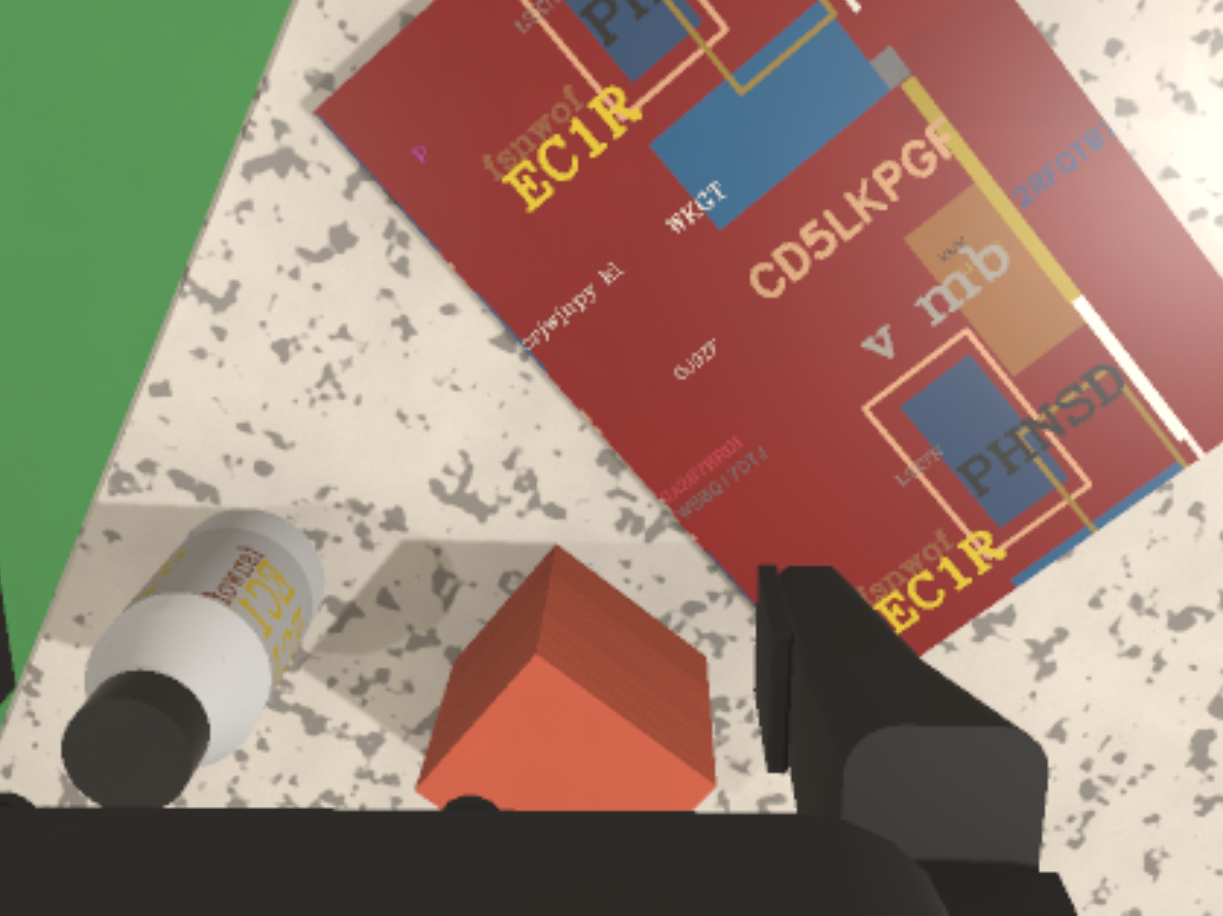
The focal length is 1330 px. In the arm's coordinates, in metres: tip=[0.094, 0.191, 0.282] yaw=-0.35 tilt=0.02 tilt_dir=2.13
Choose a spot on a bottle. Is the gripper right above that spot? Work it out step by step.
Bottle: pixel (194, 660)
Spot straight below the gripper: (538, 263)
Error right in the image ≈ -0.078 m
Error up in the image ≈ -0.084 m
Image right, in the arm's axes = (cos(yaw), sin(yaw)) = (cos(-0.35), sin(-0.35)) = (0.939, -0.343)
Image up, in the arm's axes = (-sin(yaw), cos(yaw)) = (0.343, 0.939)
Move = error right × image right + error up × image up = -0.078 × (0.939, -0.343) + (-0.084) × (0.343, 0.939) = (-0.102, -0.052) m
New position = tip + move = (0.094, 0.191) + (-0.102, -0.052) = (-0.008, 0.139) m
Distance to move = √((-0.102)² + (-0.052)²) = 0.114 m
Lined up (within 0.02 m)? 0.114 ≥ 0.02, so no
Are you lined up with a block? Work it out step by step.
Block: pixel (573, 704)
Spot straight below the gripper: (538, 263)
Error right in the image ≈ 0.013 m
Error up in the image ≈ -0.099 m
Image right, in the arm's axes = (cos(yaw), sin(yaw)) = (cos(-0.35), sin(-0.35)) = (0.939, -0.343)
Image up, in the arm's axes = (-sin(yaw), cos(yaw)) = (0.343, 0.939)
Move = error right × image right + error up × image up = 0.013 × (0.939, -0.343) + (-0.099) × (0.343, 0.939) = (-0.022, -0.097) m
New position = tip + move = (0.094, 0.191) + (-0.022, -0.097) = (0.072, 0.094) m
Distance to move = √((-0.022)² + (-0.097)²) = 0.099 m
Lined up (within 0.02 m)? 0.099 ≥ 0.02, so no
